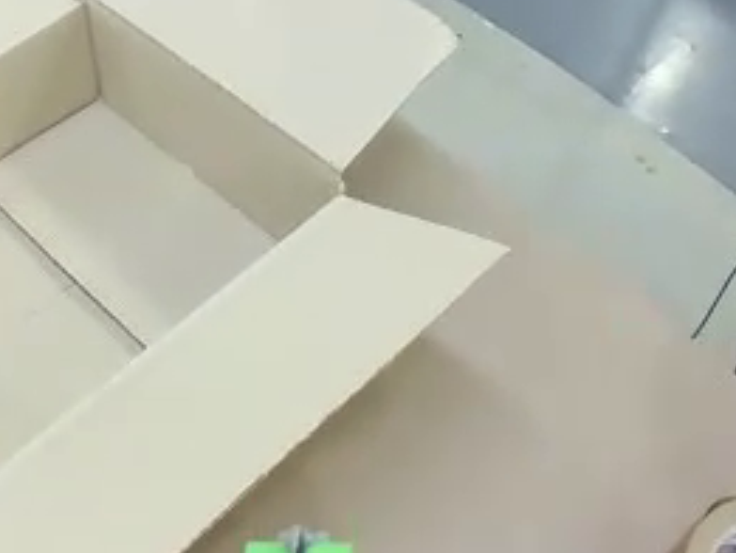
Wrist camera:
1. Tell me the distance from the viewpoint to the surface at (514, 26). (Unit: inches) Just the number.
85.8
2. Which is further off, the surface at (506, 483) or the surface at (125, 198)?
surface at (125, 198)
3. I need to know which of the surface at (446, 373) and the surface at (542, 176) is farther from the camera.
surface at (542, 176)
4. For this photo, is the surface at (697, 66) or the surface at (210, 238) closer to the camera?
surface at (210, 238)
5. How far is the surface at (514, 26) to the surface at (697, 66), in inches? Just the number.
16.8
